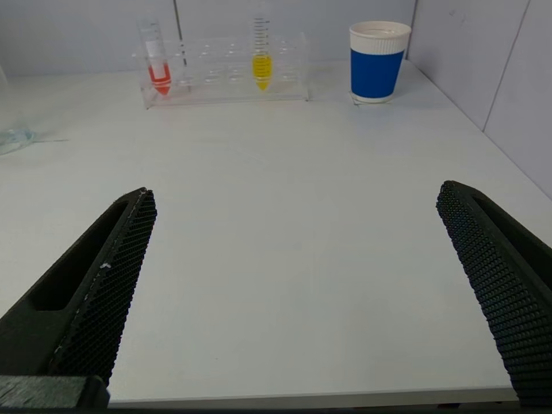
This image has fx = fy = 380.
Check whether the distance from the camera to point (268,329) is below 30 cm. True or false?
true
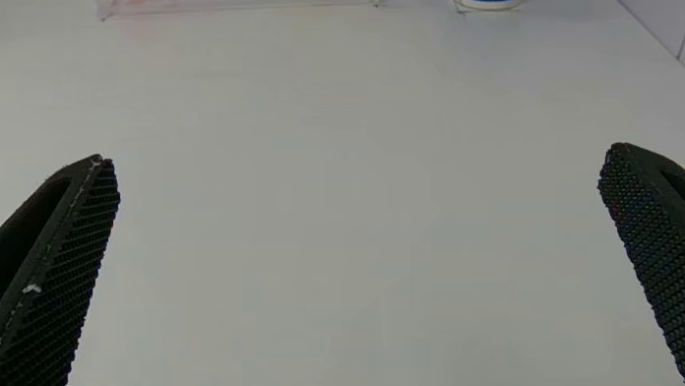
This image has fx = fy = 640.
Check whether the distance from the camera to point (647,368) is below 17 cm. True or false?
false
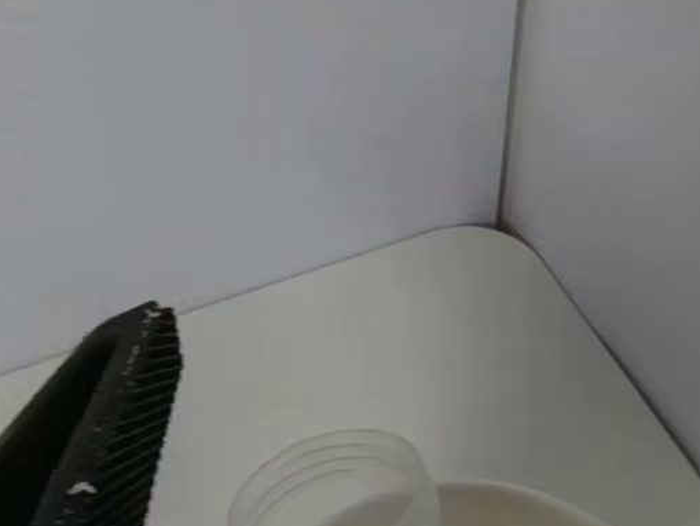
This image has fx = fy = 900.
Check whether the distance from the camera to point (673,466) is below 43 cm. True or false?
true
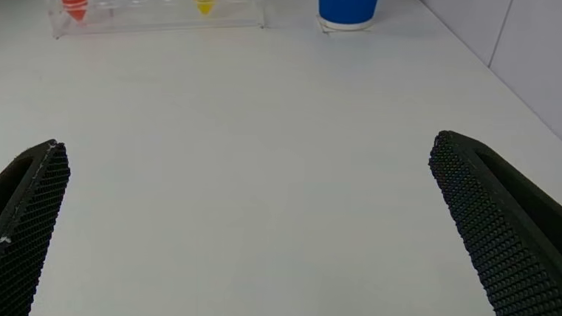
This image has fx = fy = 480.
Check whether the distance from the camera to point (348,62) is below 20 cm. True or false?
false
